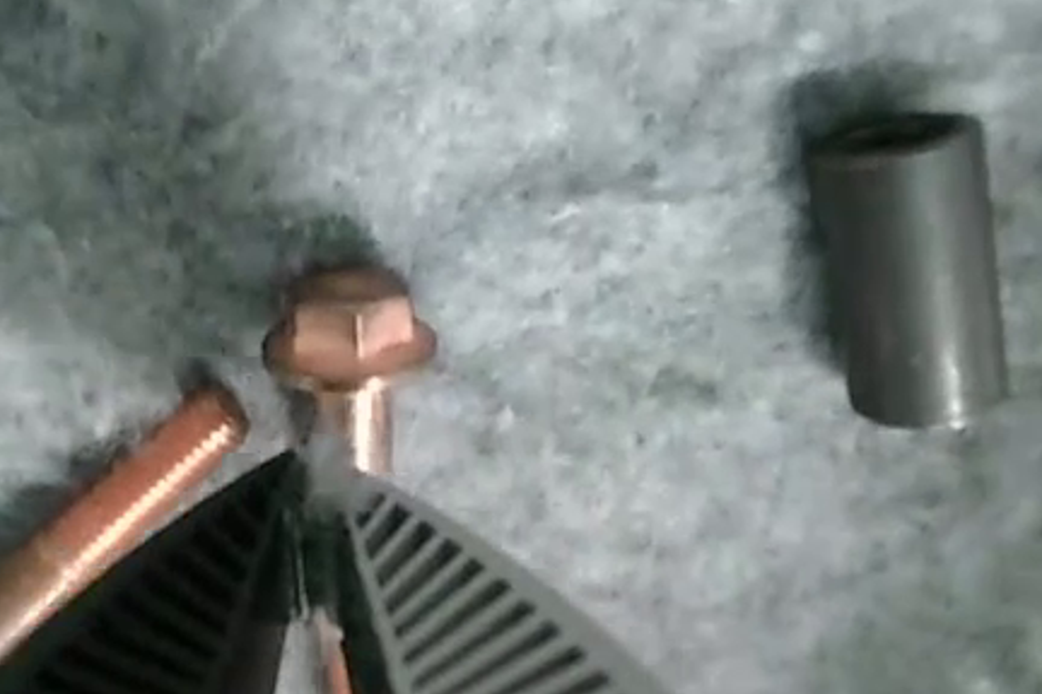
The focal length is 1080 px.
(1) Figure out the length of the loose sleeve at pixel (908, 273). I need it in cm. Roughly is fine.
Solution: about 4 cm
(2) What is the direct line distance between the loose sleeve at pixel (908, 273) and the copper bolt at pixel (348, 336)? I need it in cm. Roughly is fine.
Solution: about 6 cm
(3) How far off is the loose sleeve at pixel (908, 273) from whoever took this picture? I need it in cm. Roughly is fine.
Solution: about 12 cm
